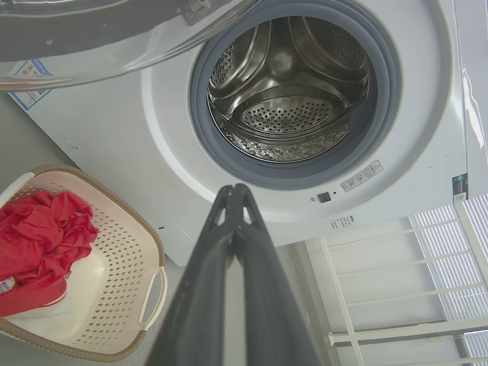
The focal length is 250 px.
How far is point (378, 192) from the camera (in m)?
0.49
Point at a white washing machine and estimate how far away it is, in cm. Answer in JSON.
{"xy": [370, 106], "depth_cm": 41.9}
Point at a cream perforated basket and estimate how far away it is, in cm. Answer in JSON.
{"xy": [99, 334], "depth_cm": 43.3}
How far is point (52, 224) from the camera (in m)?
0.38
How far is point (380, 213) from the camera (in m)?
0.52
